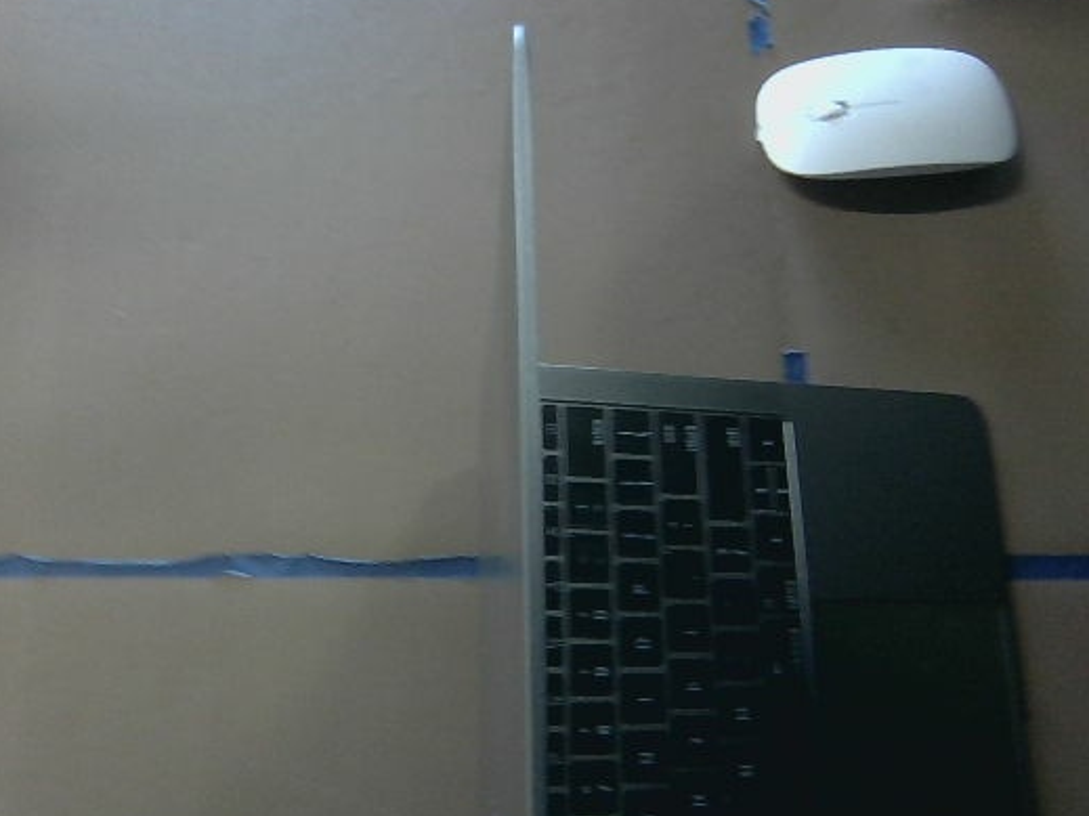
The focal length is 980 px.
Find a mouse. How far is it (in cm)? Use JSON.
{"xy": [903, 110], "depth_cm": 42.1}
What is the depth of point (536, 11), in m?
0.464
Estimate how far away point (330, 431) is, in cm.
40.9
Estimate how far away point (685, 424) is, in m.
0.393
